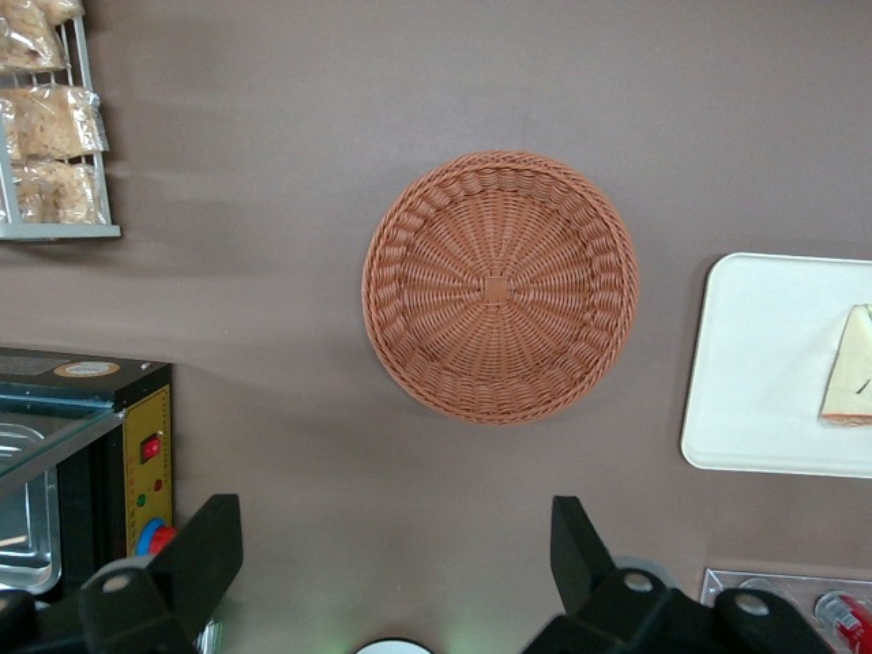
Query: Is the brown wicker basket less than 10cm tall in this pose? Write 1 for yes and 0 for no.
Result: 1
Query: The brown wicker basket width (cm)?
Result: approximately 29.1cm
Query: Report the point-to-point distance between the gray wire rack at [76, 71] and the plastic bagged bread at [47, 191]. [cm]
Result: approximately 13.5cm
